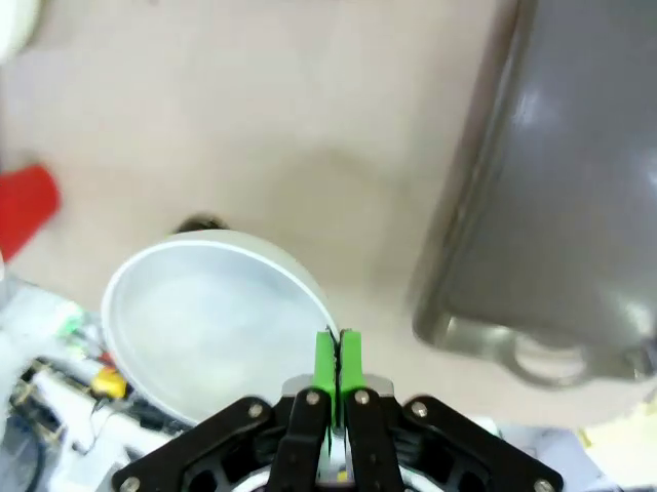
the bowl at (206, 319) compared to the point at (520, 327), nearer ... the bowl at (206, 319)
